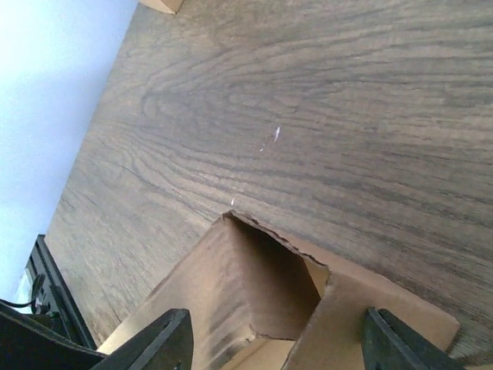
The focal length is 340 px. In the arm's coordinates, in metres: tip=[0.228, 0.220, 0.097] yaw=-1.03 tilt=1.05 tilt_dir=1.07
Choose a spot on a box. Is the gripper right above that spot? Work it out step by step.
Box: at (277, 304)
Where the gripper would land: (278, 328)
Error right in the picture ~ -0.005 m
Error up in the picture ~ 0.008 m
Picture right, in the arm's axes = (cos(yaw), sin(yaw)) = (cos(-1.03), sin(-1.03)) = (0.515, -0.857)
Picture up, in the arm's axes = (-sin(yaw), cos(yaw)) = (0.857, 0.515)
Move = error right * picture right + error up * picture up = -0.005 * (0.515, -0.857) + 0.008 * (0.857, 0.515) = (0.004, 0.008) m
Goal = tip + move = (0.228, 0.220) + (0.004, 0.008) = (0.232, 0.228) m
Distance to move = sqrt(0.004**2 + 0.008**2) = 0.009 m
Lined up (within 0.02 m)? 0.009 < 0.02, so yes
